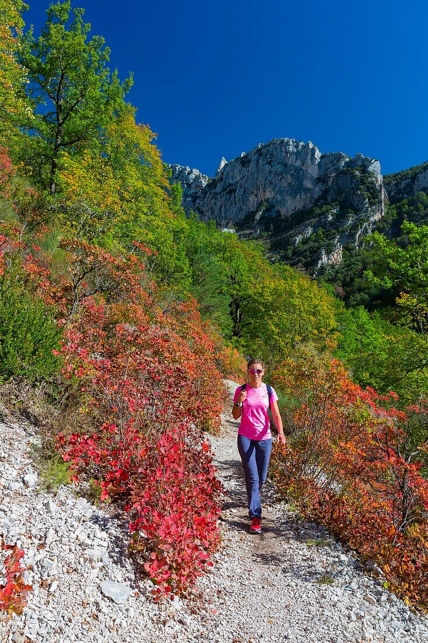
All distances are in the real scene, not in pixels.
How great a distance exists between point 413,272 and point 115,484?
11017 mm

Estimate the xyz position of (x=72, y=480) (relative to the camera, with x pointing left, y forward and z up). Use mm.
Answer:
(1381, 3227, -1549)

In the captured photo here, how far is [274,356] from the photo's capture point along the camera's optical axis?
71.9ft

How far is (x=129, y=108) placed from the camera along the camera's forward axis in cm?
1562

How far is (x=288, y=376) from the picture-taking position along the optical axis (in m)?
5.86

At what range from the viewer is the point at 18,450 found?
129 inches

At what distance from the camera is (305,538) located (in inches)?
166

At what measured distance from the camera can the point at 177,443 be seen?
12.6ft

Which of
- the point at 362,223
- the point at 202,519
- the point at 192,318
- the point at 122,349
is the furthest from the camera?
the point at 362,223

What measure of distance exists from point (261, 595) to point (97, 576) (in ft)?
5.50

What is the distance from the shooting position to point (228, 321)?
23.4 metres

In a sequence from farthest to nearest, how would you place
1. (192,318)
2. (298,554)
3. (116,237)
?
1. (192,318)
2. (116,237)
3. (298,554)

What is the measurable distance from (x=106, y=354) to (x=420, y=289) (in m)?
10.2

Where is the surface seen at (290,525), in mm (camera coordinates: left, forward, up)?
(-1039, 4504, -2765)

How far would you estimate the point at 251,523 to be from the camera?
4148 millimetres

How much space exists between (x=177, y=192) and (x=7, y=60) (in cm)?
1981

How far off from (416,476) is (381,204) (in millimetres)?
86096

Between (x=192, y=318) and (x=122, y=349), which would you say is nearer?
(x=122, y=349)

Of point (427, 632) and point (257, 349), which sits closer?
point (427, 632)

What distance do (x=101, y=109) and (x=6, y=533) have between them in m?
15.7

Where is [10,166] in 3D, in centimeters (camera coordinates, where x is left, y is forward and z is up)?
(725, 1180, 550)

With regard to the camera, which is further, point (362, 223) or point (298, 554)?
point (362, 223)

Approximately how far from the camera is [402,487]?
4.42 m
